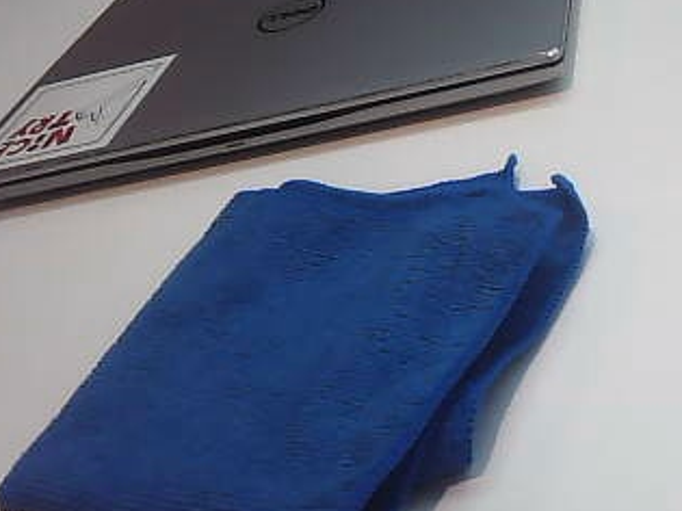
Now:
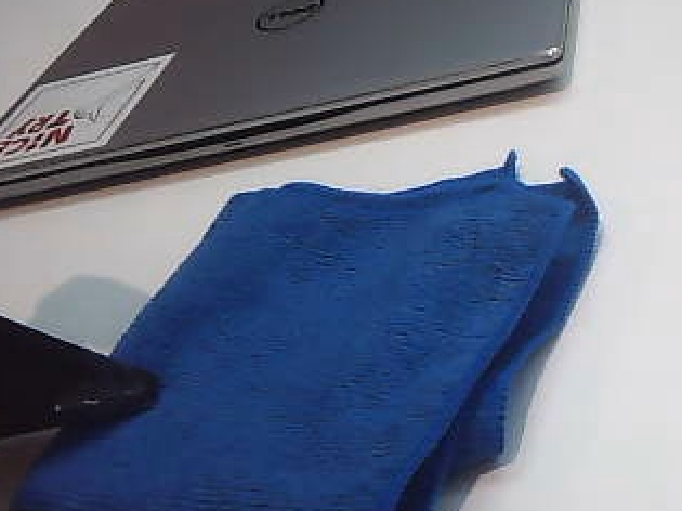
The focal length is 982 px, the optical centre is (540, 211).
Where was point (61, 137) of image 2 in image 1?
[63, 138]
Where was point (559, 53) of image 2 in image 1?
[559, 54]
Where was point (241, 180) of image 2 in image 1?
[242, 181]
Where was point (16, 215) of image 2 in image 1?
[17, 216]
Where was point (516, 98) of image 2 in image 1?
[518, 99]
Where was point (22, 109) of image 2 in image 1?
[24, 110]
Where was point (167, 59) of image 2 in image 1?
[169, 60]
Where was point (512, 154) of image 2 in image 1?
[512, 157]
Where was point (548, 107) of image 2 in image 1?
[550, 107]
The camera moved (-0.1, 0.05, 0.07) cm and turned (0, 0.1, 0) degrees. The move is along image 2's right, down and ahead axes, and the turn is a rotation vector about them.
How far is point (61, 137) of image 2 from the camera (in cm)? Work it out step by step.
Same point in image 1: (63, 138)
Lens distortion: small
With the camera's turn undone = (63, 138) rotated by (0, -0.1, 0) degrees = (61, 138)
Shift in y = 138 - 137 = 1 px, too small to triangulate
Estimated depth ~ 49.7 cm
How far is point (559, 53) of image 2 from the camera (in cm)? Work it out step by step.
Same point in image 1: (559, 54)
Lens distortion: small
With the camera's turn undone = (559, 54) rotated by (0, -0.1, 0) degrees = (557, 54)
Shift in x = 557 - 559 = -2 px, too small to triangulate
Estimated depth ~ 42.7 cm
